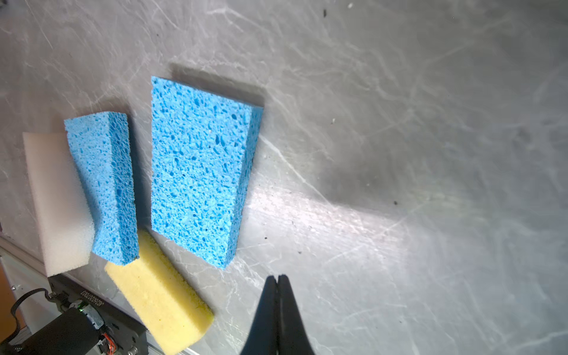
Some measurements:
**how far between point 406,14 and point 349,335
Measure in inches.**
7.7 inches

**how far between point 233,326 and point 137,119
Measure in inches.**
8.0 inches

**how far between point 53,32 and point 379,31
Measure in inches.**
10.6 inches

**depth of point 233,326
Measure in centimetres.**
19.8 centimetres

